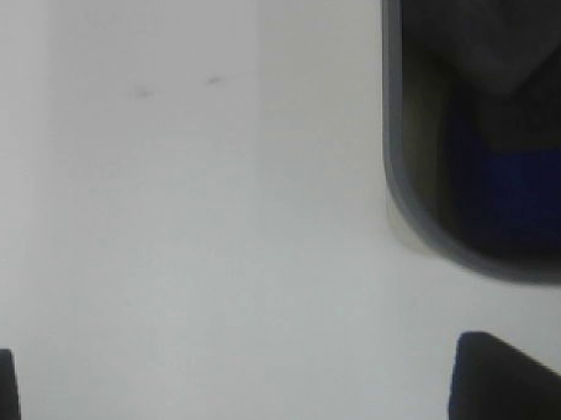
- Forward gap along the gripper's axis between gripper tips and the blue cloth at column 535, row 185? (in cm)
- 26.5 centimeters along the approach axis.
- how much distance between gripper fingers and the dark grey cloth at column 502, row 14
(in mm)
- The dark grey cloth at column 502, row 14 is 350 millimeters away.
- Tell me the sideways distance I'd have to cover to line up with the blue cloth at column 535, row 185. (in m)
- From here, 0.198 meters to the right.
